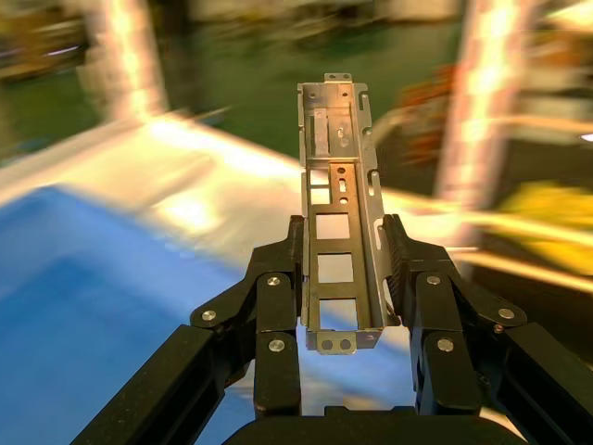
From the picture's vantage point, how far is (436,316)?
0.328 feet

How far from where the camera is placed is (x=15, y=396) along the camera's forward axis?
0.945ft

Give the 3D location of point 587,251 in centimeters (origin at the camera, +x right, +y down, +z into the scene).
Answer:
(62.9, 6.3, 82.5)

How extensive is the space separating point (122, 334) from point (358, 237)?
0.250 m

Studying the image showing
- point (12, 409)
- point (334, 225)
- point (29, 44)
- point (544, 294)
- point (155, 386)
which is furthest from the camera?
point (29, 44)

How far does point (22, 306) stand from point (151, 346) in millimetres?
116

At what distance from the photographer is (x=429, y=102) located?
51.98 inches

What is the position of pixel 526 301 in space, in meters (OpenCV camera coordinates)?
(0.722, 0.249, 1.212)

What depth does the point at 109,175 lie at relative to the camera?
1.600 feet

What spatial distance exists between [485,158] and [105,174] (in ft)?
1.391

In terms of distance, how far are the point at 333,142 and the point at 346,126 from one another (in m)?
0.013

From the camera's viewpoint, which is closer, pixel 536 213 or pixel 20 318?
pixel 20 318

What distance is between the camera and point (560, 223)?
35.44 inches

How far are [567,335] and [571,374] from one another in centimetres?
127.6

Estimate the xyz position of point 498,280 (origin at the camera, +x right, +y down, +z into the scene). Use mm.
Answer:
(676, 193, 1299)

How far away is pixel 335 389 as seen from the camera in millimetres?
300

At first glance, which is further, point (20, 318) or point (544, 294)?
point (544, 294)

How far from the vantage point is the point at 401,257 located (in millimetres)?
128

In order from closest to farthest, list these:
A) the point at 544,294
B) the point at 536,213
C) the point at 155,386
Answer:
the point at 155,386 < the point at 536,213 < the point at 544,294

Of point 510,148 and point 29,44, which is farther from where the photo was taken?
point 29,44

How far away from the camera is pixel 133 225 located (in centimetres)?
33.0

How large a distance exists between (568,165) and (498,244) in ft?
1.728

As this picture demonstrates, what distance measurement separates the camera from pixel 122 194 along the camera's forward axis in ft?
1.524
